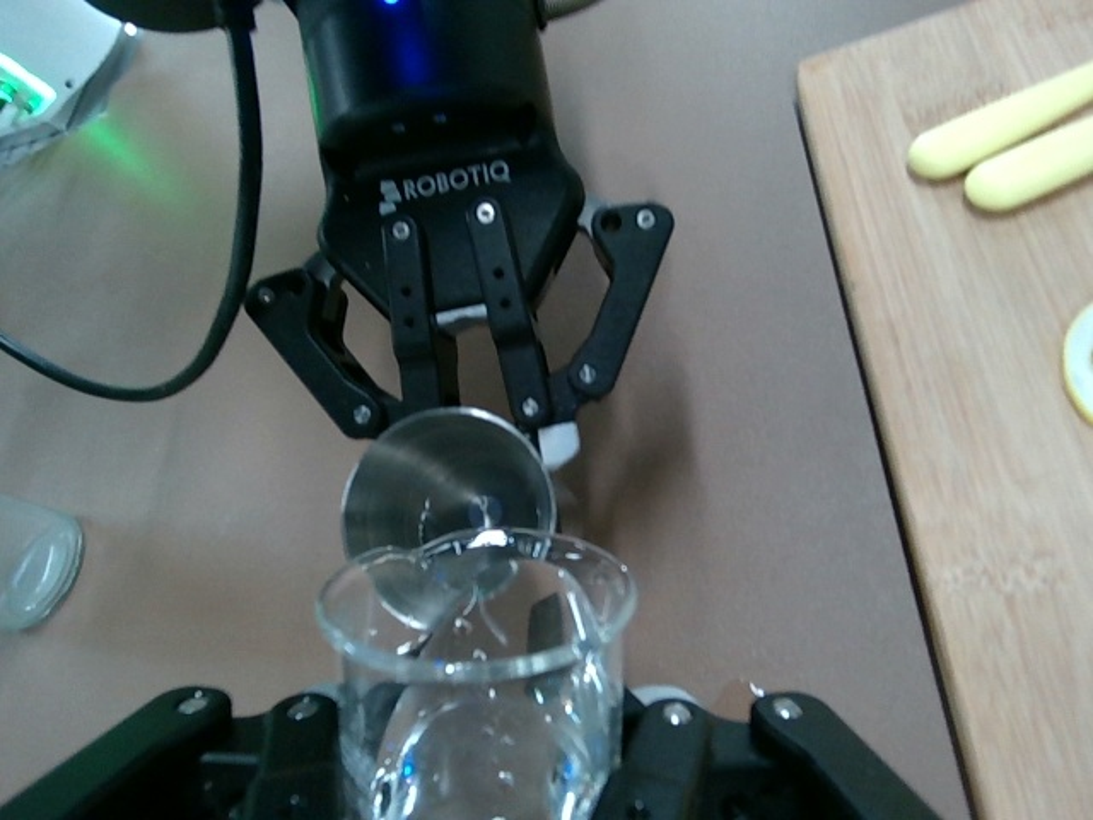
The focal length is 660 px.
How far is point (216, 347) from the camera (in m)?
0.223
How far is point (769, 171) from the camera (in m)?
0.309
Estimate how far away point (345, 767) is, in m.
0.093
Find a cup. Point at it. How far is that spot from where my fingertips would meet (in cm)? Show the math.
Where the fingertips would meet: at (507, 653), depth ≈ 16.4 cm
Cup: at (475, 639), depth ≈ 13.9 cm
Ahead = object depth - fingertip depth = 13.9 - 16.4 = -2.5 cm
Right of the fingertips ≈ -0.5 cm
Down from the fingertips ≈ -1.2 cm
Total distance = sqrt(ahead^2 + right^2 + down^2) = sqrt((-2.5)^2 + (-0.5)^2 + (-1.2)^2) = 2.8 cm
